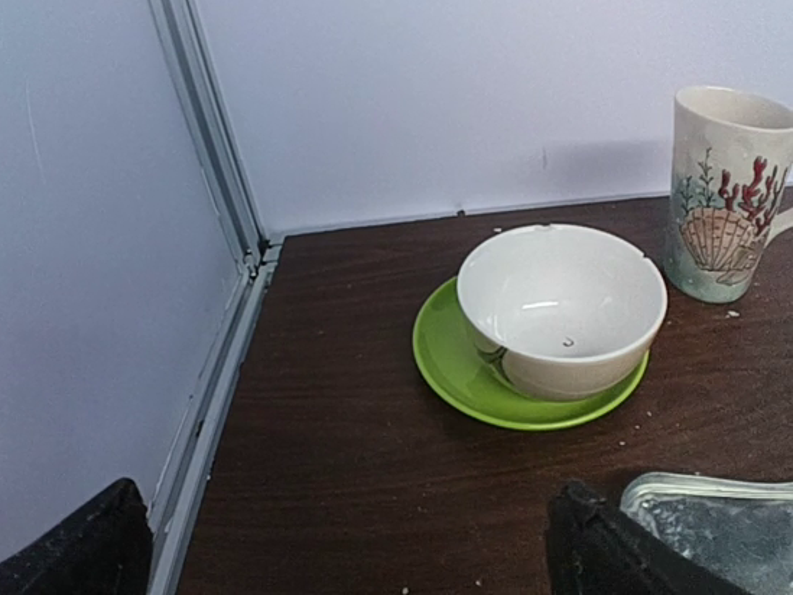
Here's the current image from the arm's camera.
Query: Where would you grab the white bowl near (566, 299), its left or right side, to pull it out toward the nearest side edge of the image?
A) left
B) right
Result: B
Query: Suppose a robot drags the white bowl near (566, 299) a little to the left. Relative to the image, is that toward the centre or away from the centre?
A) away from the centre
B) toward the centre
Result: B
